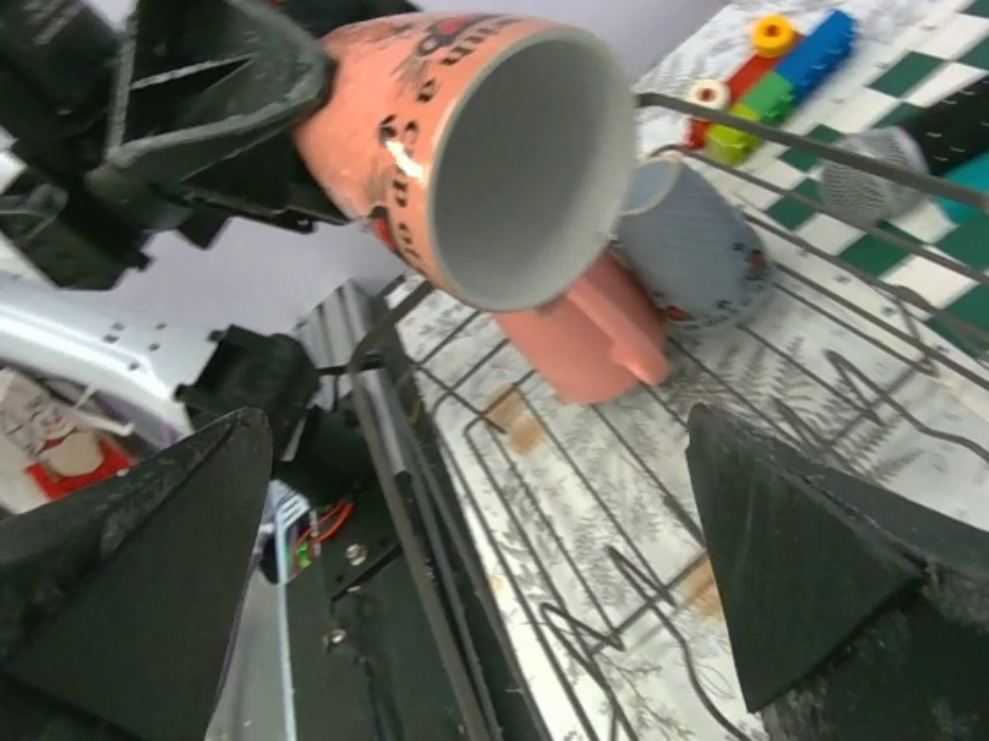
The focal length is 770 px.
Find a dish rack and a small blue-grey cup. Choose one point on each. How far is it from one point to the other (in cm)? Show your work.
Dish rack: at (907, 413), depth ≈ 35.1 cm
Small blue-grey cup: at (690, 246), depth ≈ 38.9 cm
Gap in the image plane ≈ 12.2 cm
Depth gap = 38.9 − 35.1 = 3.8 cm
Straight-line distance = √(gap in the image plane² + depth gap²) = √(12.2² + 3.8²) = 12.8 cm
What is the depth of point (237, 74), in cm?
21.4
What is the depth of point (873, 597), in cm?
7.7
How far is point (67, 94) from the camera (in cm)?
29.4
